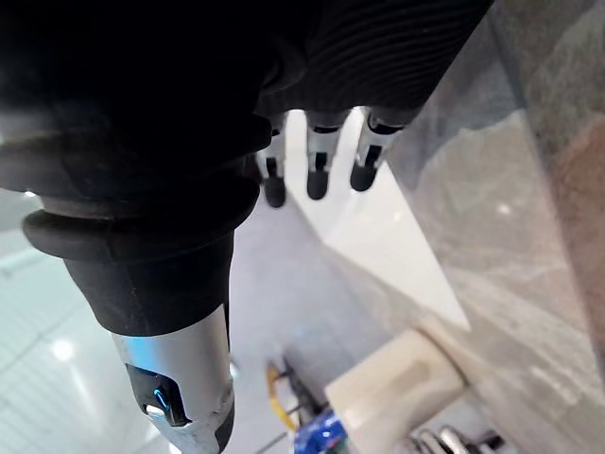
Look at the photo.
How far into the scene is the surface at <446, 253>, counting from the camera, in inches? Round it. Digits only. 8
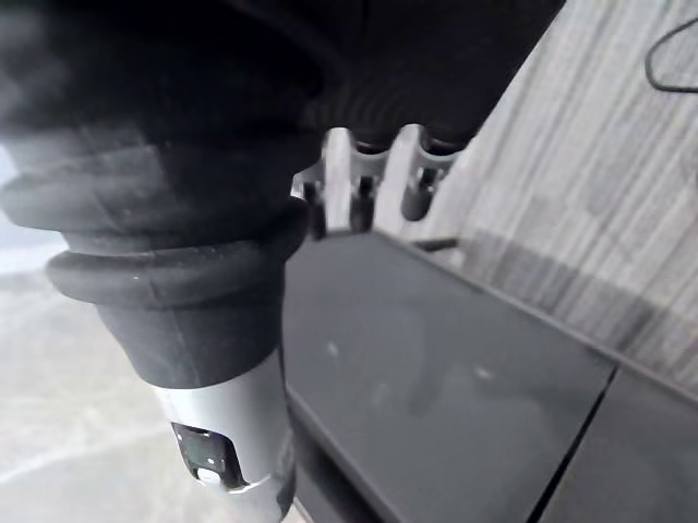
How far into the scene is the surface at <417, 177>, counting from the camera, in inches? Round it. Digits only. 6
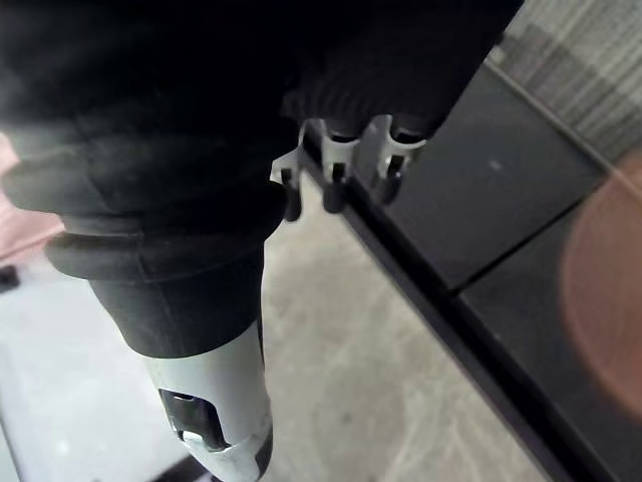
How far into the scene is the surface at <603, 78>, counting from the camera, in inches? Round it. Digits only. 19
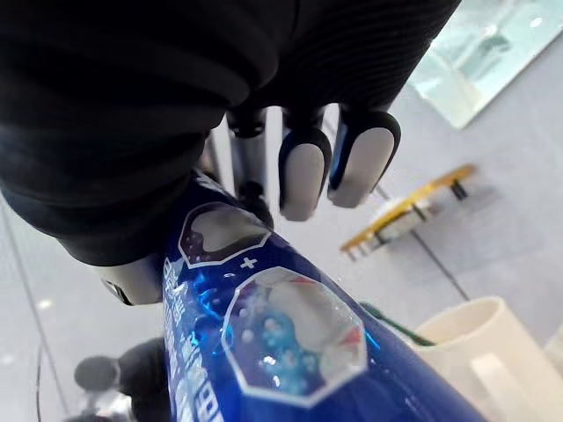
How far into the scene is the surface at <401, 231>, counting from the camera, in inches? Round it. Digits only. 20
